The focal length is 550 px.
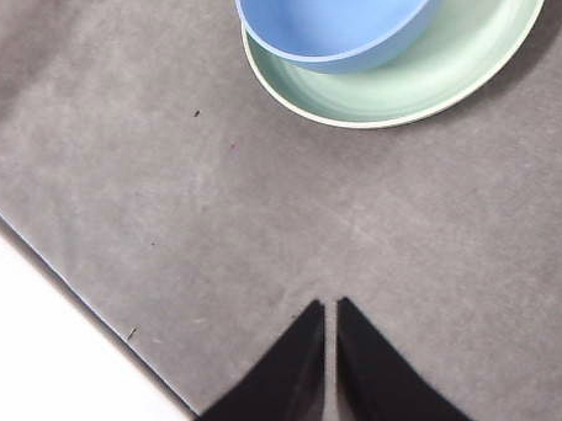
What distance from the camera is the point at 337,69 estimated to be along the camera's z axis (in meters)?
0.320

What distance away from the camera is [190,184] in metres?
0.395

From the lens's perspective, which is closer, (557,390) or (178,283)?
(557,390)

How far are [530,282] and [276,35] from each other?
0.696ft

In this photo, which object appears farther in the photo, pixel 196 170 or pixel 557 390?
pixel 196 170

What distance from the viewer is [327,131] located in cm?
36.3

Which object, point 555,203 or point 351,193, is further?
point 351,193

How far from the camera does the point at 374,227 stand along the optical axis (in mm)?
330

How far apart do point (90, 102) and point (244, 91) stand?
0.451 feet

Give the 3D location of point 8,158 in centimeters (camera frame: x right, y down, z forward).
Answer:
(-22.2, -4.4, 47.6)

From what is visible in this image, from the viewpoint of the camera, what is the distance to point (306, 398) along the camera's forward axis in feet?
0.300

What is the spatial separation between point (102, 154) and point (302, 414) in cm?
38.0

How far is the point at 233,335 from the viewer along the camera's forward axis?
13.77 inches

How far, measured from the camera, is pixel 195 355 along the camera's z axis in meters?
0.357

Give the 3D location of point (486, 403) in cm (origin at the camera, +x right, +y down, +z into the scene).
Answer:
(10.4, 9.8, 28.1)

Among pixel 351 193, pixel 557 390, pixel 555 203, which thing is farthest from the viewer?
pixel 351 193

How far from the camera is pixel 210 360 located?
35.2 cm

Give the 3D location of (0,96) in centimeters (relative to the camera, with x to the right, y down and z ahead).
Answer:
(-24.2, -9.9, 50.2)

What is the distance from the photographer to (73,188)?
437mm

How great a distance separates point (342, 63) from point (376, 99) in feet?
0.156

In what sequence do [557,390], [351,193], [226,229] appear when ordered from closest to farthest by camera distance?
1. [557,390]
2. [351,193]
3. [226,229]

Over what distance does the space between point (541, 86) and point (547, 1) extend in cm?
5.7

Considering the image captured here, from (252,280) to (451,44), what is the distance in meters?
0.193
